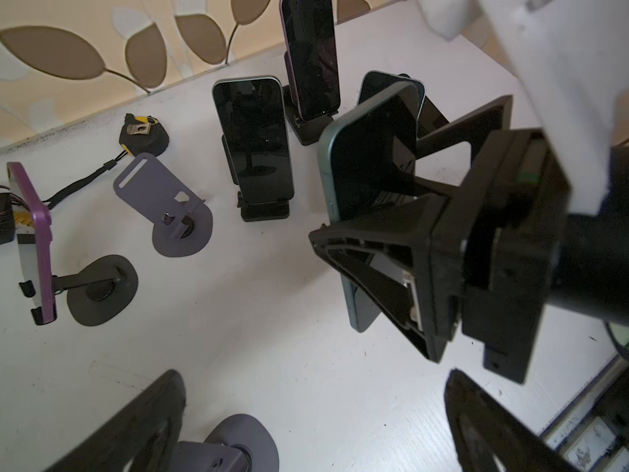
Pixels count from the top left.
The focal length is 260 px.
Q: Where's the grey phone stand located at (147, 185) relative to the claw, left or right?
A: left
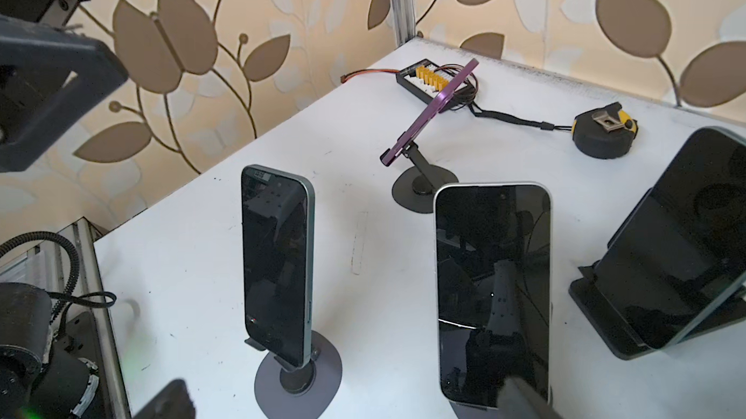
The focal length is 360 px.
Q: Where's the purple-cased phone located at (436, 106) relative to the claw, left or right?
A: right
